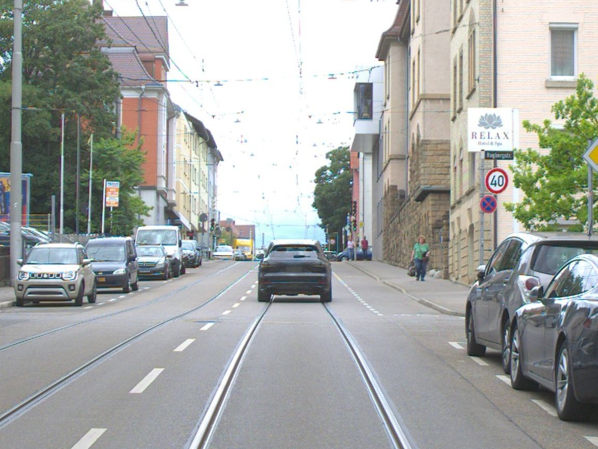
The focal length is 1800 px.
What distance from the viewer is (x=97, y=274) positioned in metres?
44.6

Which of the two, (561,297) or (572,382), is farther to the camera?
(561,297)

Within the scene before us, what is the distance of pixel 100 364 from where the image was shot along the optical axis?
65.9 ft

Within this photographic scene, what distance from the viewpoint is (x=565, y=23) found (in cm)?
5711

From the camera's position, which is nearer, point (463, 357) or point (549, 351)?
point (549, 351)

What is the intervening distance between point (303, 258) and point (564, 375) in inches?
1240

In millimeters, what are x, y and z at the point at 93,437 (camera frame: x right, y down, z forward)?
(-1525, 1565, 13318)

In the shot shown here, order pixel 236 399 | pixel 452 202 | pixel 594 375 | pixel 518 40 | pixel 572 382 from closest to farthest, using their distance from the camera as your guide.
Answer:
pixel 594 375
pixel 572 382
pixel 236 399
pixel 518 40
pixel 452 202

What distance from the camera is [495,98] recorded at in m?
57.0

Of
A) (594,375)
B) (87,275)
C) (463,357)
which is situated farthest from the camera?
(87,275)

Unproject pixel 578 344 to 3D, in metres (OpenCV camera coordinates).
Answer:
(2.39, 1.02, 15.35)

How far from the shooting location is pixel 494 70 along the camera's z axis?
57.2 metres

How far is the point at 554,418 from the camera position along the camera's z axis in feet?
50.2

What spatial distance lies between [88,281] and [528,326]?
89.0 ft

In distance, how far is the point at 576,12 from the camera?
57163mm

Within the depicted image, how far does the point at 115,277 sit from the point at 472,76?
18428mm

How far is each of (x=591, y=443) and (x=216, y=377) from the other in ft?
19.4

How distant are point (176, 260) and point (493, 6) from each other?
21.1 m

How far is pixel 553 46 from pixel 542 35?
500 mm

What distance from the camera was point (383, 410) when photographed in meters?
15.3

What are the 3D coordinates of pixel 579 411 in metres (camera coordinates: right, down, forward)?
(2.34, 1.55, 14.91)

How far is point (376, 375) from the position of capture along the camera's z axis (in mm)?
19038
